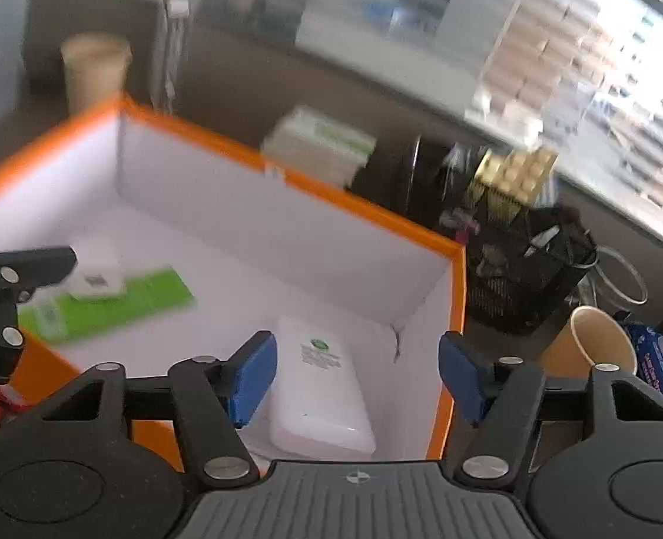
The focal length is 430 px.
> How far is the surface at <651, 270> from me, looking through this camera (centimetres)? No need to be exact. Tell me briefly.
Maybe 43 centimetres.
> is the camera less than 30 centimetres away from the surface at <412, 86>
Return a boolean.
false
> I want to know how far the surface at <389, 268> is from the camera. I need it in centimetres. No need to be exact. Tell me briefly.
It's 32 centimetres away.
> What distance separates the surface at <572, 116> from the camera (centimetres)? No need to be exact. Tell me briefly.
The depth is 37 centimetres.
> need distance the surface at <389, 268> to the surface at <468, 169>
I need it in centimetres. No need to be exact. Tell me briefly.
I'd say 16 centimetres.
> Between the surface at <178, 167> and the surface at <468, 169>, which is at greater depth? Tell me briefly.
The surface at <468, 169> is further.
